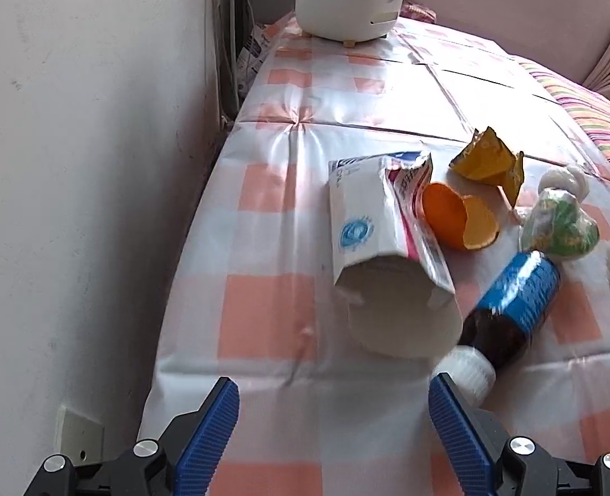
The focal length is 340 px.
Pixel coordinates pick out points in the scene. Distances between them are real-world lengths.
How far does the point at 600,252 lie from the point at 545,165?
0.135 metres

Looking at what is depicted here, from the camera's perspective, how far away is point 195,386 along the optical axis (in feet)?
0.529

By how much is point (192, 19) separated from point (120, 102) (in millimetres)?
364

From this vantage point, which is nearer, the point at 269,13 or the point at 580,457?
the point at 580,457

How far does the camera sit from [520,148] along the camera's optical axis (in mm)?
341

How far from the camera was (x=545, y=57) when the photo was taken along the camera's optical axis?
157.7cm

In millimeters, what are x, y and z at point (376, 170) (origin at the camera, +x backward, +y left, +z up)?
(-208, -44, 49)

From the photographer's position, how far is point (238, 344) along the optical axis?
0.178 meters

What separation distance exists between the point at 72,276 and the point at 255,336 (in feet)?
0.794

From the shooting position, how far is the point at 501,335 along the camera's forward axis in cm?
14.6

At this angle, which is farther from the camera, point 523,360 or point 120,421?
point 120,421

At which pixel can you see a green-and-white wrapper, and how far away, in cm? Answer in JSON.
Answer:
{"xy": [562, 226], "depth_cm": 19.8}

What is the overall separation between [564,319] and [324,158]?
23.4 cm

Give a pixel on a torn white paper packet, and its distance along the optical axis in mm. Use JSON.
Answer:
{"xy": [379, 226], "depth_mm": 169}

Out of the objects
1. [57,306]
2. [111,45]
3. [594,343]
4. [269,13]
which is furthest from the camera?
[269,13]

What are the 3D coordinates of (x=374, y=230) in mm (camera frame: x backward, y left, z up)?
(-168, -34, 9)

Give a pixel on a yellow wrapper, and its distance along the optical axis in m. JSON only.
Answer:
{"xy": [489, 162], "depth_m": 0.251}

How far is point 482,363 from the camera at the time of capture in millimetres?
139

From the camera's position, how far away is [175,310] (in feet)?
0.624

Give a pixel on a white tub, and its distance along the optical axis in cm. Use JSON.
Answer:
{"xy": [348, 9], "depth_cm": 45.8}

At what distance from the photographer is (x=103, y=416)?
30.9 cm

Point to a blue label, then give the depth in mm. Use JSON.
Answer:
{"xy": [512, 306], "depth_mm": 153}
